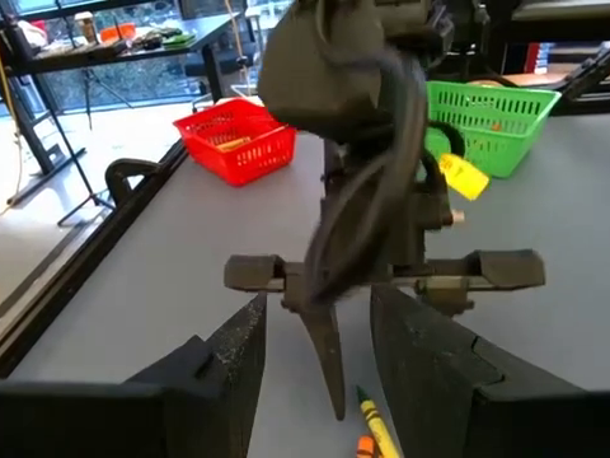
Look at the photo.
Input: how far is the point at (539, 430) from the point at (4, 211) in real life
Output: 286.5cm
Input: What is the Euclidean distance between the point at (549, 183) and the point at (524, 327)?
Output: 20.2cm
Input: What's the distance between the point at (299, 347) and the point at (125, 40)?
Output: 199.4cm
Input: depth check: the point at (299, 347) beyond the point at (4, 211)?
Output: no
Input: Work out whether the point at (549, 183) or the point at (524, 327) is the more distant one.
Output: the point at (549, 183)
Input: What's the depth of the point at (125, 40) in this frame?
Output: 183.7cm
